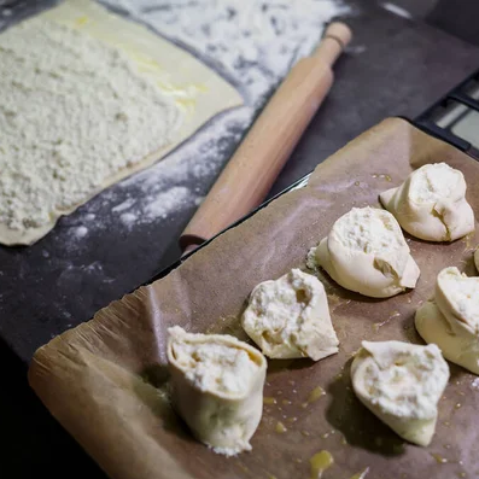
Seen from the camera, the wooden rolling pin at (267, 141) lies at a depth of 99 cm.
